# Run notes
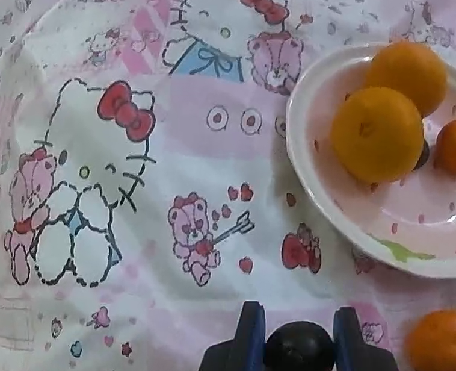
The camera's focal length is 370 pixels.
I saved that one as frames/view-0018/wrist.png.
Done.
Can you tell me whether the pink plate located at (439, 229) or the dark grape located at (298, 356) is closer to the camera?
The dark grape.

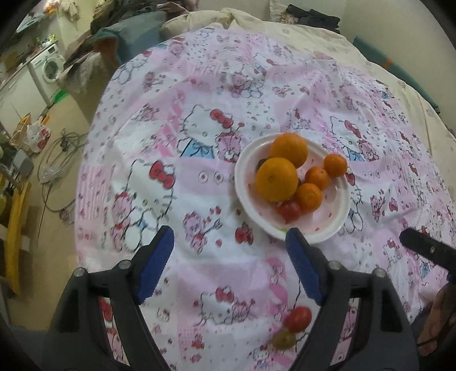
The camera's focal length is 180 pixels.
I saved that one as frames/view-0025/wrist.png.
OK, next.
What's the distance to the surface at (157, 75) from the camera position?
33.2 cm.

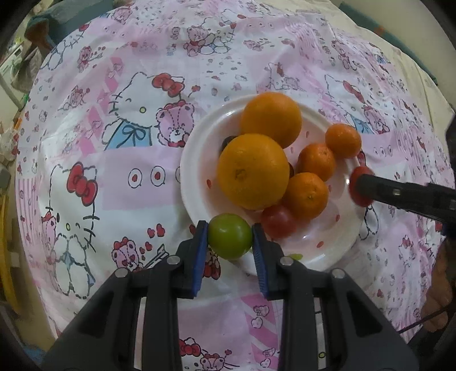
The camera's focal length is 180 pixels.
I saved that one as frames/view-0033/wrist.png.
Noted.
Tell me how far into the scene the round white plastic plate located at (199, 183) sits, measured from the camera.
15.3 cm.

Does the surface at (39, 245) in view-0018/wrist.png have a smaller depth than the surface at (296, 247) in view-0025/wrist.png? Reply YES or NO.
NO.

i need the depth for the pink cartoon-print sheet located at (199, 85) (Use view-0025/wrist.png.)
33.2 cm.

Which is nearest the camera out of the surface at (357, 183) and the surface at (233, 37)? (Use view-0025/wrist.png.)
The surface at (357, 183).

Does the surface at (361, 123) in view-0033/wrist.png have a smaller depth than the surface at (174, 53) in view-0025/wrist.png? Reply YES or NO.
YES.

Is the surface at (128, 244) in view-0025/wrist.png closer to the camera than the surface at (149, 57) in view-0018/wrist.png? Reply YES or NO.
YES.

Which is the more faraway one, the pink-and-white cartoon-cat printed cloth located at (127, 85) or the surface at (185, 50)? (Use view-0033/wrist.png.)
The surface at (185, 50).

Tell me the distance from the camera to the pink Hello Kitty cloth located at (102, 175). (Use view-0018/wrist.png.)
21.8 cm.

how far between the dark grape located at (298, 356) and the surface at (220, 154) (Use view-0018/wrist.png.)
15.4 cm.

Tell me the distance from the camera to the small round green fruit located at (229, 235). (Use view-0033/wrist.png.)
10.5 cm.

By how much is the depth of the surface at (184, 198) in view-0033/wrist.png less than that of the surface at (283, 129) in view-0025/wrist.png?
18.1 cm.

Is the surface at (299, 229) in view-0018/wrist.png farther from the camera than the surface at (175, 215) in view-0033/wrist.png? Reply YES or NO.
YES.

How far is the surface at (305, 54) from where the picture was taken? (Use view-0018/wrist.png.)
27.6 cm.

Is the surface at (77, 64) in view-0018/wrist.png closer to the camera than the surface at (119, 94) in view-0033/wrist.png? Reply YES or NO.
NO.

